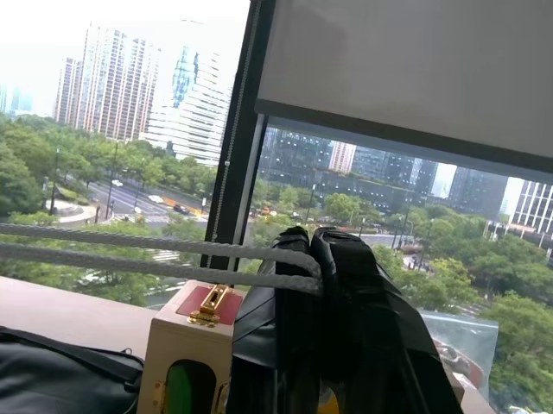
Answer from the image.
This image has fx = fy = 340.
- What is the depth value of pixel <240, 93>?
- 766 mm
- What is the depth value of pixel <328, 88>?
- 719 mm
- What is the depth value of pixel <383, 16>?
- 688 mm
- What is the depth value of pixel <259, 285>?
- 68 mm
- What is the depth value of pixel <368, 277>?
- 68 mm
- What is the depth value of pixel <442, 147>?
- 708 mm
